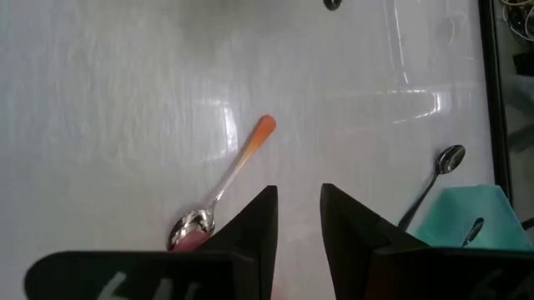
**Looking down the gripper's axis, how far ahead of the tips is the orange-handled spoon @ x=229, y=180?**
Approximately 15.0 cm

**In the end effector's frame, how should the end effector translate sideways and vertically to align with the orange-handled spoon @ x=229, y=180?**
Left by 5.1 cm, down by 6.9 cm

